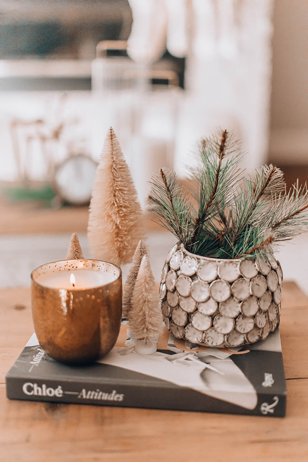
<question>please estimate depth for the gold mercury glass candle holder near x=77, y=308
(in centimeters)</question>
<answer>74.1</answer>
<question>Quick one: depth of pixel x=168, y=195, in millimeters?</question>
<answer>824</answer>
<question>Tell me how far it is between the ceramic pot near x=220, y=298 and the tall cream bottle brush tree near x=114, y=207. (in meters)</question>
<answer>0.175</answer>
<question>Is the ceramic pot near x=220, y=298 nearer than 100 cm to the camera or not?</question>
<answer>Yes</answer>
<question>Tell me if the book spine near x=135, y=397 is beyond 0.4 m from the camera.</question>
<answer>Yes</answer>
